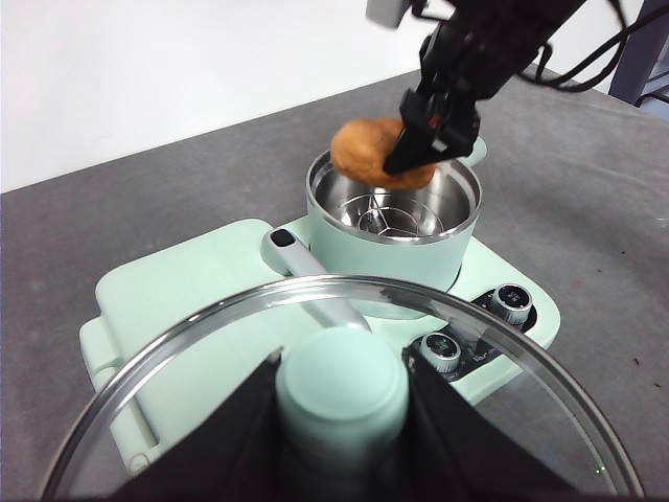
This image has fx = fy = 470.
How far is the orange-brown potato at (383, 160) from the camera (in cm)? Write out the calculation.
True size ≈ 5.7 cm
Edge pixels: (383, 118), (383, 186)
Size in pixels = 186 − 118 = 68 px
Distance = focal length × true size / size in pixels = 470 × 5.7 / 68 = 39.4 cm
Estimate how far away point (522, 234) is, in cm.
59.7
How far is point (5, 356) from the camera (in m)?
0.450
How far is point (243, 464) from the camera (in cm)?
7.5
